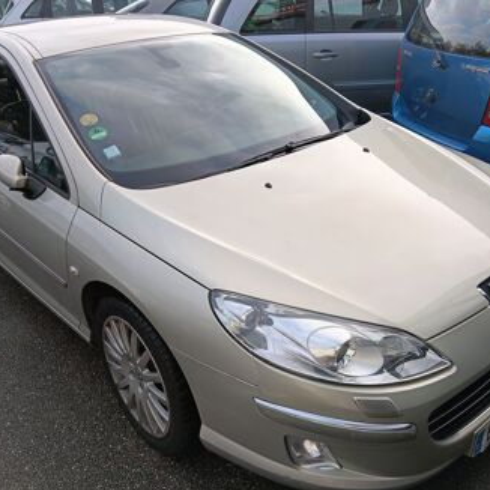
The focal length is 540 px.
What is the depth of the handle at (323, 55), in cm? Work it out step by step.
Opposite edges: (312, 54), (338, 54)
Physical size ≈ 26.8 cm
Size in the image = 338 - 312 = 26 px
Depth = focal length · physical size / size in the image = 540 · 26.8 / 26 = 556.6 cm
